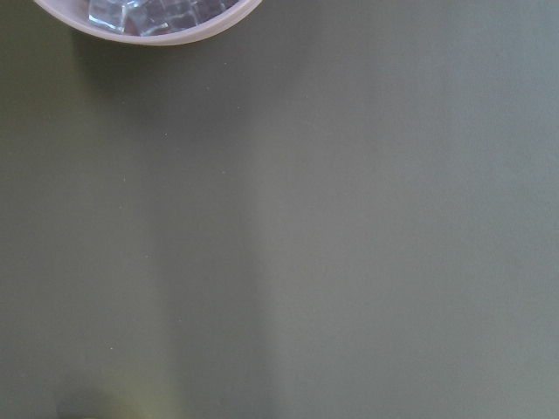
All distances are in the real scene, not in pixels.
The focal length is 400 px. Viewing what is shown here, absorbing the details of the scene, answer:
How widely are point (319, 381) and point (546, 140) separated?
0.230 metres

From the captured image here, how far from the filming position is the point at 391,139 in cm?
27.5

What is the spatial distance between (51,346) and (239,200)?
0.191 meters

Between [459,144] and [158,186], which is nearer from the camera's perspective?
[459,144]

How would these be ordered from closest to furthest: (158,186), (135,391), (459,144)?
(459,144)
(158,186)
(135,391)

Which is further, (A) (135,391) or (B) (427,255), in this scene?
(A) (135,391)

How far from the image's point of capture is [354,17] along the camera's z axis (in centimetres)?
26.6

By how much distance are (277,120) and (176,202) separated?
93mm

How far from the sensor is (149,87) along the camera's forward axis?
284mm

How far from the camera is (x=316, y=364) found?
0.983 ft

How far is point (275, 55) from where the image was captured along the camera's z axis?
0.274 metres

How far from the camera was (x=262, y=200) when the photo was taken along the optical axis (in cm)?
28.8

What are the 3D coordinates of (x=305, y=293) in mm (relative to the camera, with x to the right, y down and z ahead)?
(18, 62, 295)

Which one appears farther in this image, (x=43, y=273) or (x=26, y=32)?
(x=43, y=273)

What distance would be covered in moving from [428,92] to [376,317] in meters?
0.161

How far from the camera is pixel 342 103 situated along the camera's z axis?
274mm

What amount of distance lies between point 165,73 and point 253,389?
240 millimetres

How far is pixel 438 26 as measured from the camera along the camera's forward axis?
26.3cm

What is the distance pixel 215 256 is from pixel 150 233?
0.051 metres

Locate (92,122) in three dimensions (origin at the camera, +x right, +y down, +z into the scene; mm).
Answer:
(-136, -62, 291)

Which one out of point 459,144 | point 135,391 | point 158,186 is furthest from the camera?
point 135,391

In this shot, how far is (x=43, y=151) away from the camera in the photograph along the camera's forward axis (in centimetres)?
29.7

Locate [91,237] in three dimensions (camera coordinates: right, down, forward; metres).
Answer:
(-0.142, 0.022, 0.303)
